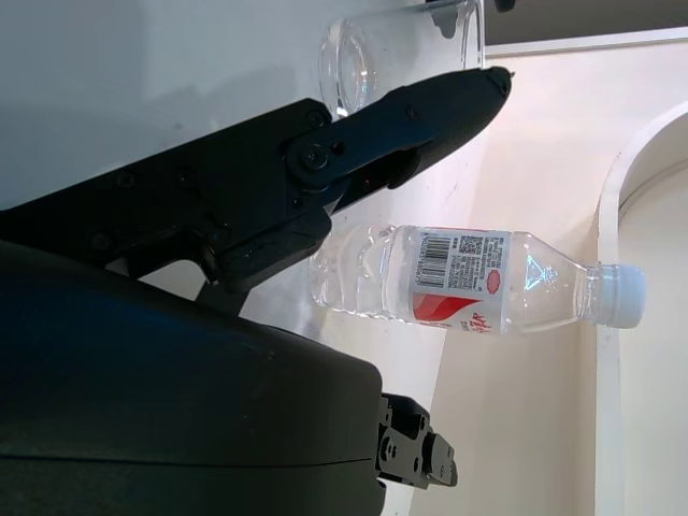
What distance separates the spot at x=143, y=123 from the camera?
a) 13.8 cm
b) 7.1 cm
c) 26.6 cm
a
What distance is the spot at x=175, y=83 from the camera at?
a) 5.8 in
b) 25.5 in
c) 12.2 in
a
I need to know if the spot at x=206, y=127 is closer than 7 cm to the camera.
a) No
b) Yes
a
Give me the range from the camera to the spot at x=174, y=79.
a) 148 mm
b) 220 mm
a
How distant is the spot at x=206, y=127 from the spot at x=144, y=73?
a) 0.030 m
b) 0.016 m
a
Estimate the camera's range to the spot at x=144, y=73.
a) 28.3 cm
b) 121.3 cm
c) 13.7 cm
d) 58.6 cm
c
